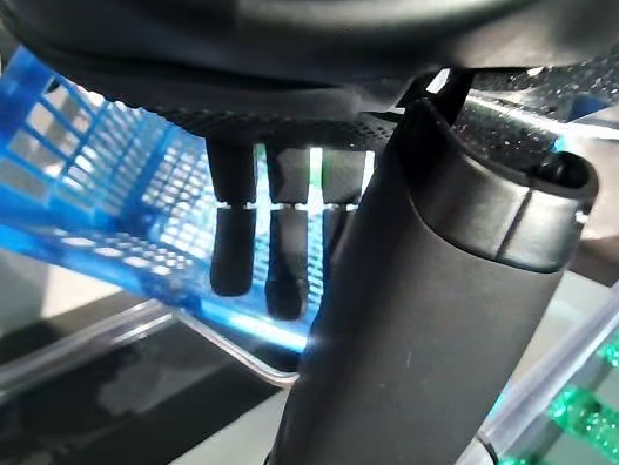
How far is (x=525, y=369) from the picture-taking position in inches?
19.02

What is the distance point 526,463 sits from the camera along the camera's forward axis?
1.353ft

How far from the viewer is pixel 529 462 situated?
0.41 metres

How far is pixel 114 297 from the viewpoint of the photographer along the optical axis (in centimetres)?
62.5

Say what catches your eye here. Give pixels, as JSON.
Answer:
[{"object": "blue mesh", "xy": [69, 173]}]
